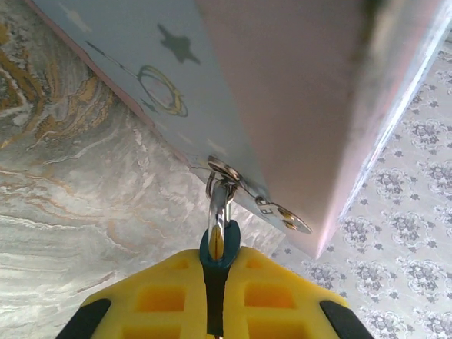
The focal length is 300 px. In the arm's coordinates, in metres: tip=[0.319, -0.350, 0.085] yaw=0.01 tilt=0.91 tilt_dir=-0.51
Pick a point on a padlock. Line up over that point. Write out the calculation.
Padlock: pixel (233, 245)
Where the gripper would land: (91, 159)
Offset right in the image ≈ 0.006 m
Offset up in the image ≈ 0.010 m, ignoring height (the point only appears below the landing spot because of the viewpoint)
Image right, in the arm's axes = (cos(yaw), sin(yaw)) = (cos(0.01), sin(0.01)) = (1.000, 0.010)
Image up, in the arm's axes = (-sin(yaw), cos(yaw)) = (-0.010, 1.000)
Move = offset right × image right + offset up × image up = 0.006 × (1.000, 0.010) + 0.010 × (-0.010, 1.000) = (0.006, 0.010) m
Goal = tip + move = (0.319, -0.350) + (0.006, 0.010) = (0.325, -0.340) m
Length of the move = √(0.006² + 0.010²) = 0.012 m
Lined up already (within 0.02 m)? 0.012 < 0.02, so yes
